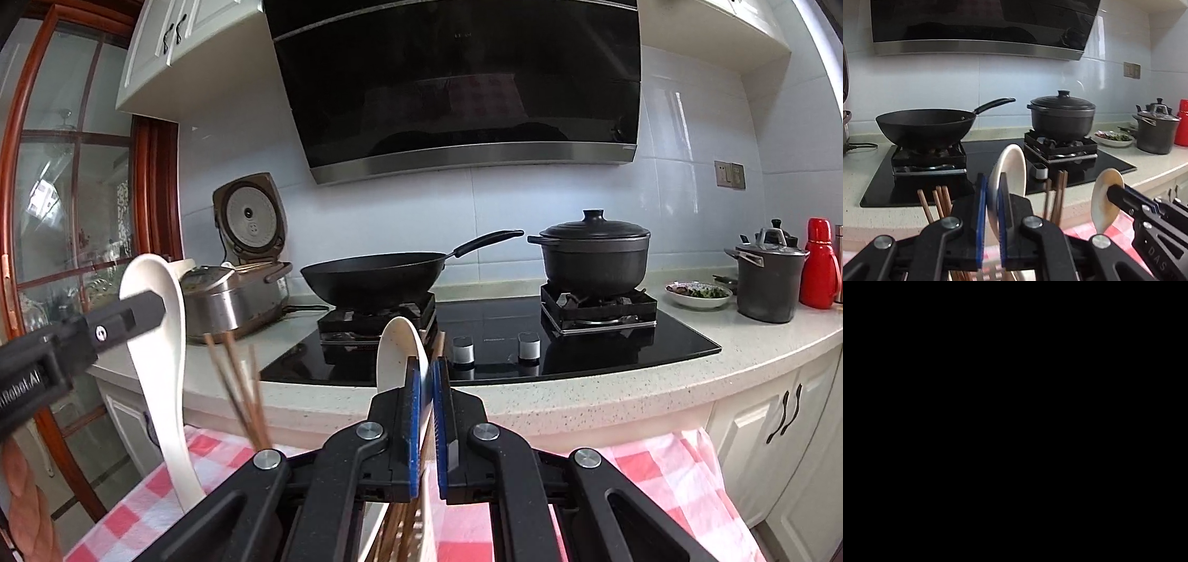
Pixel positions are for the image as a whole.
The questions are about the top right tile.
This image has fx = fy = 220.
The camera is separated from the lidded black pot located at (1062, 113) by 67.3 cm.
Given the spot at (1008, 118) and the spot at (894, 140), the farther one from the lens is the spot at (1008, 118).
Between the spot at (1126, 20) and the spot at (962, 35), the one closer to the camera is the spot at (962, 35).
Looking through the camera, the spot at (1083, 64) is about 109.7 cm away.
